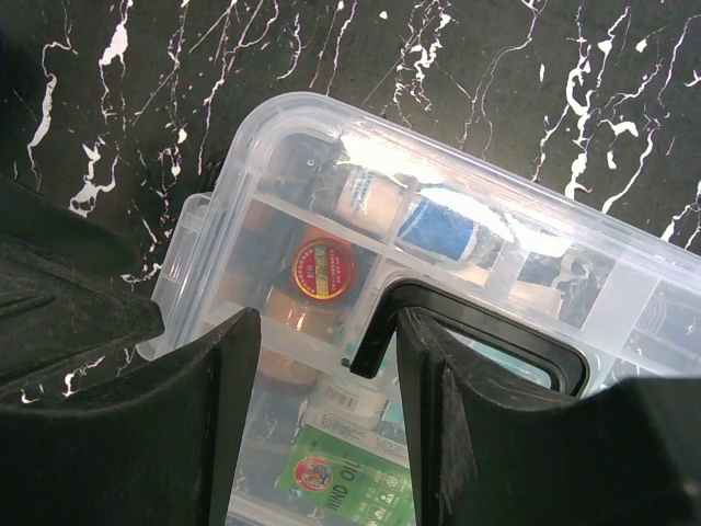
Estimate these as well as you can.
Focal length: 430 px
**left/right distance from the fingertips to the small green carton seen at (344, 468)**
right 0.5 cm

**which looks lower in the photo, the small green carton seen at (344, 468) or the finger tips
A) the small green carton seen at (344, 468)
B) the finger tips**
A) the small green carton seen at (344, 468)

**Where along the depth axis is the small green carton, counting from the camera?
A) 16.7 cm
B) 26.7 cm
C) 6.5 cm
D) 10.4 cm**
A) 16.7 cm

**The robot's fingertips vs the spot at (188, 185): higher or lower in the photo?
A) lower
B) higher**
A) lower

